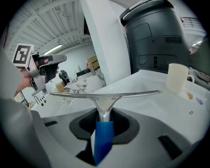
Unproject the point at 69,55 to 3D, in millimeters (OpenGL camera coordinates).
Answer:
(-2558, 2027, -2891)

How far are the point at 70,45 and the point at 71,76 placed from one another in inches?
91.28

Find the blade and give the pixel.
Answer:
(105, 95)

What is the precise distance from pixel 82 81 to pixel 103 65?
0.259 meters

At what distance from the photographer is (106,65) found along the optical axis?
36.3cm

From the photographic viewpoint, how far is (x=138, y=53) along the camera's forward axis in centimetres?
35.4

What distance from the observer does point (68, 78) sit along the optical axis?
2.393m

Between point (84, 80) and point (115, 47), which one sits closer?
point (115, 47)

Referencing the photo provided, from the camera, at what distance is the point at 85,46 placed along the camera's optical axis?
3057 mm

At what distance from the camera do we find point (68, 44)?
2.352m

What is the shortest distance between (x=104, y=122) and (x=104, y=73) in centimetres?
43.7

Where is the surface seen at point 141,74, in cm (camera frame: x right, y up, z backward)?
(23.6, 5.4, -27.1)

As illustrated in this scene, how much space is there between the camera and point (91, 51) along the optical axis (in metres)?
3.349

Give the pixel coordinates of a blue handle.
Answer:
[102, 138]

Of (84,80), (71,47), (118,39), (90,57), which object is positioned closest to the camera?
(118,39)

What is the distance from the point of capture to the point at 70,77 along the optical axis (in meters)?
3.380

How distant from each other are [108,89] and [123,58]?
30.7 cm

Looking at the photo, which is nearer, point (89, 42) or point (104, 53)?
point (104, 53)

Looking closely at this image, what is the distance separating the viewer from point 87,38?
2361 millimetres
